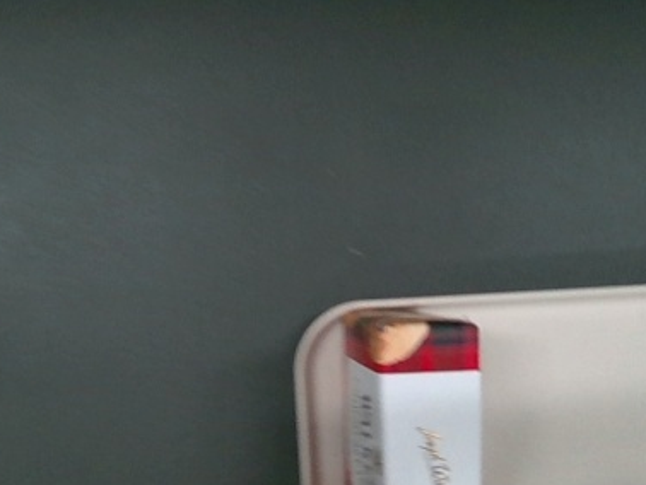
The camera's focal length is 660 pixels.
how far pixel (19, 224) from the red cookie box located at (412, 436)
Use centimetres. Answer: Straight line: 20.7 cm.
Identify the one closer to the camera: the red cookie box located at (412, 436) or pixel (228, 190). Answer: Closer: the red cookie box located at (412, 436)
What is the true 3D distance from pixel (368, 234) to pixel (380, 204) (centimetres)? Answer: Approximately 1.6 cm.
Tell me the distance between the camera and pixel (19, 224). Use centimetres. Answer: It's roughly 30.7 cm from the lens.
Please report the distance between the lens and pixel (436, 103). Use centimetres. Answer: 33.5 cm from the camera.
What is the direct line distance between pixel (436, 103) and pixel (243, 402) (centimetres)? Answer: They're about 17.3 cm apart.
